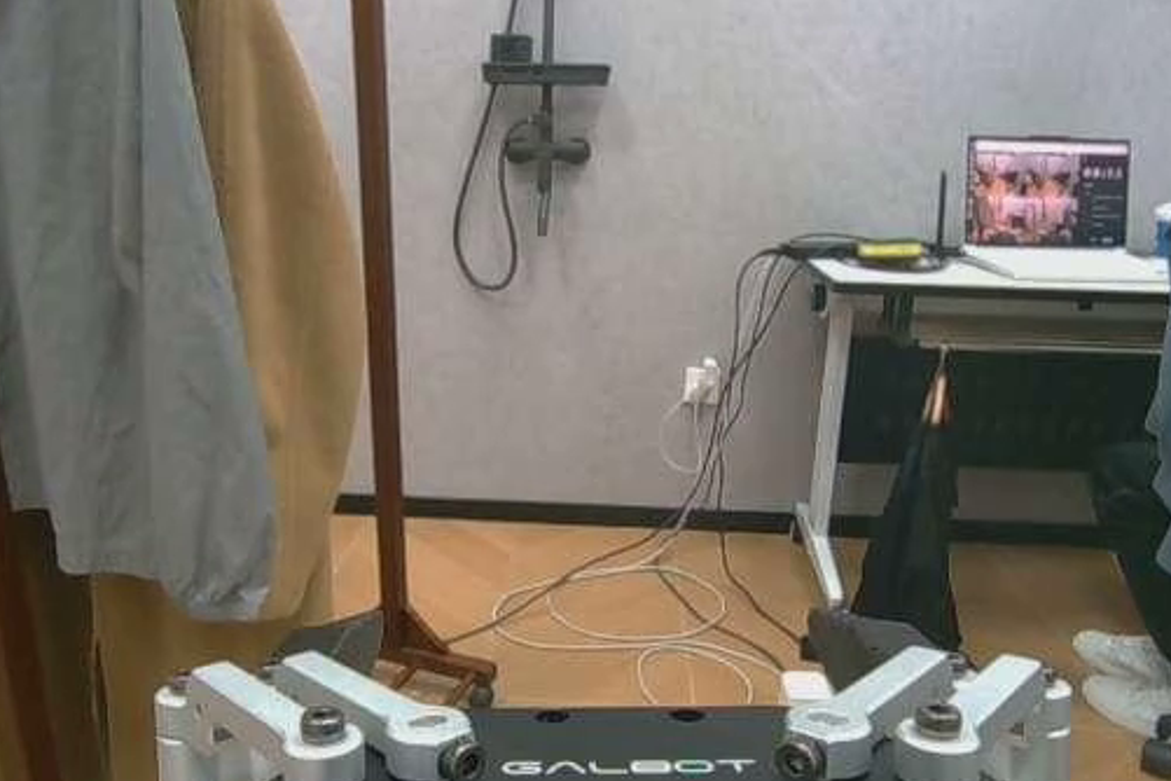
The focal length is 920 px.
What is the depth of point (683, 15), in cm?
201.7
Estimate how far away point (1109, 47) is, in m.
1.980
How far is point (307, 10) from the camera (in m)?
2.065
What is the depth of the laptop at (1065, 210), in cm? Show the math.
Physical size ~ 33.9 cm
Edges: (967, 208), (1128, 212)
Apparent size = sqrt((1128 - 967)**2 + (212 - 208)**2) = 161 px
Distance = focal length * physical size / apparent size = 920 * 33.9 / 161 = 193.7 cm
